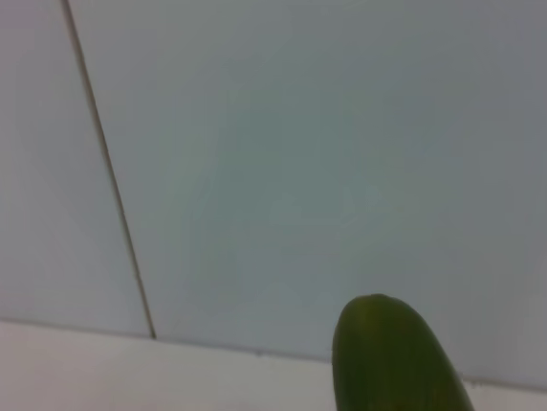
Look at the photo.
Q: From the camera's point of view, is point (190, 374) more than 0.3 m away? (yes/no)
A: Yes
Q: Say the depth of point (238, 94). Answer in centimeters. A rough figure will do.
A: 28 cm
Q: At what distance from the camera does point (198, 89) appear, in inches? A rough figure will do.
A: 11 in
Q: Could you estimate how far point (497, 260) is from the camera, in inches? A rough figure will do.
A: 12 in
